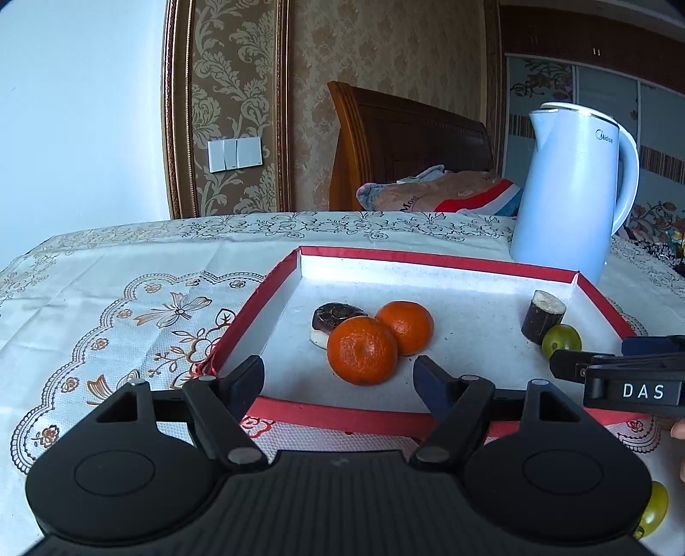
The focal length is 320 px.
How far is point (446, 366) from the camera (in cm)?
21.7
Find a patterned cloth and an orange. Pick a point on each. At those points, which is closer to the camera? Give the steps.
Patterned cloth: pixel (103, 307), depth ≈ 27.1 cm
Orange: pixel (362, 346), depth ≈ 18.7 cm
Depths: 18.7 < 27.1
Answer: orange
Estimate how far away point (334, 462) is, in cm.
5.8
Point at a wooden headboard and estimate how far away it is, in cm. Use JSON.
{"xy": [391, 137], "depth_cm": 125.2}
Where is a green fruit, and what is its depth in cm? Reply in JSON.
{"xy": [562, 336], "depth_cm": 19.6}
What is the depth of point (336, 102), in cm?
105.6
